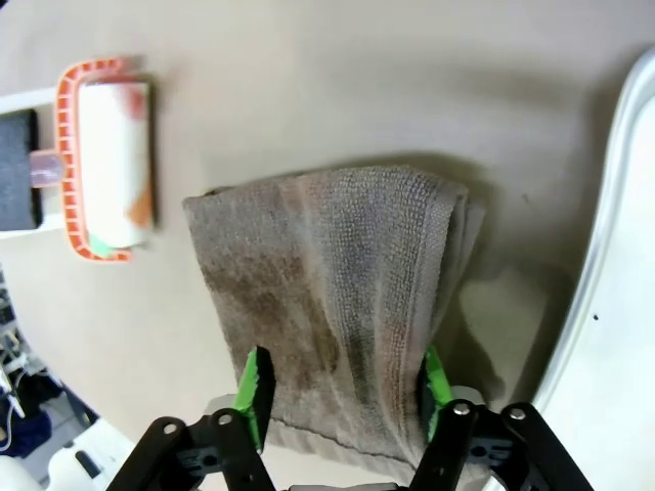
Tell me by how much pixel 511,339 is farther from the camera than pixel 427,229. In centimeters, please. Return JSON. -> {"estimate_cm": 3.2}
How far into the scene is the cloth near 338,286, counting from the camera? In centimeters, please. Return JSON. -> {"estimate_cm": 13.1}
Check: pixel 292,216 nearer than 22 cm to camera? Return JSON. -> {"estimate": true}
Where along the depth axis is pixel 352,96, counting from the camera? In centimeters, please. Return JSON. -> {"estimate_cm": 13.9}
